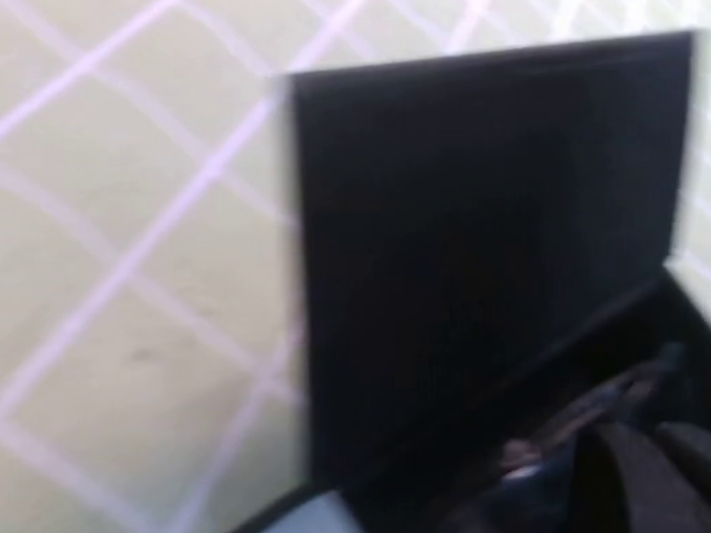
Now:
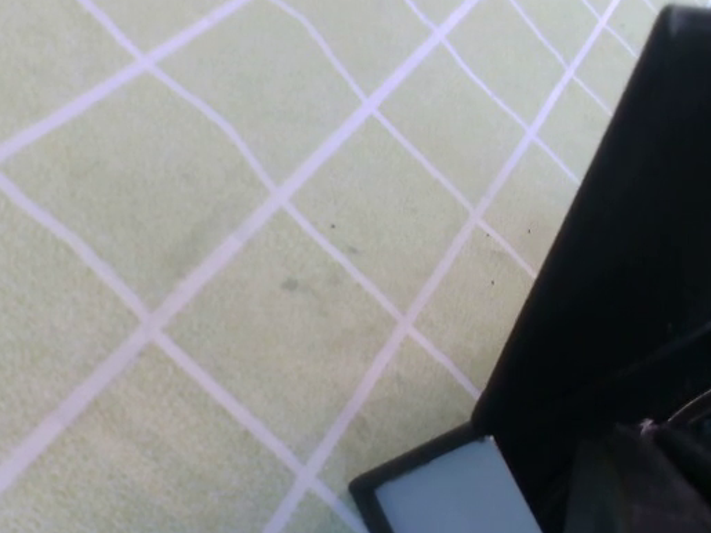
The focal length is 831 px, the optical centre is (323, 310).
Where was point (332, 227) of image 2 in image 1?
[182, 292]
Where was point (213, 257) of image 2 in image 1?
[54, 341]
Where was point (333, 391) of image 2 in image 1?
[192, 456]
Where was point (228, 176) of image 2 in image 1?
[66, 257]
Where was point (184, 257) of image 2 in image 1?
[22, 346]
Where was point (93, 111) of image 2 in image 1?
out of view
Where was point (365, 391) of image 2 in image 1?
[226, 451]
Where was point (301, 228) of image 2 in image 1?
[149, 298]
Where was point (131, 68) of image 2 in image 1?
out of view
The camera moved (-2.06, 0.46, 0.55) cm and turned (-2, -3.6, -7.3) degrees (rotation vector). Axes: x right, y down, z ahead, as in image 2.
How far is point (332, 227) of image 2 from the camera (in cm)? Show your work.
Same point in image 1: (182, 292)
Lens distortion: small
Without the rotation = (182, 292) rotated by (2, 3.6, 7.3) degrees = (240, 249)
Shift in x = 240 - 332 = -92 px
Pixels from centre = 240 - 323 = -83 px
Depth = (focal length * move right - pixels from centre * move ahead) / shift = (831 * (-2.06) - (-83) * 0.55) / (-92) = (-1711.86 - (-45.65)) / (-92) = -1666.21 / (-92) = 18.1 cm
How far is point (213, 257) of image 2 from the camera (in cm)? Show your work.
Same point in image 1: (54, 341)
Lens distortion: small
Without the rotation = (54, 341) rotated by (2, 3.6, 7.3) degrees = (111, 281)
Shift in x = 111 - 213 = -102 px
Pixels from centre = 111 - 323 = -212 px
Depth = (focal length * move right - pixels from centre * move ahead) / shift = (831 * (-2.06) - (-212) * 0.55) / (-102) = (-1711.86 - (-116.6)) / (-102) = -1595.26 / (-102) = 15.6 cm
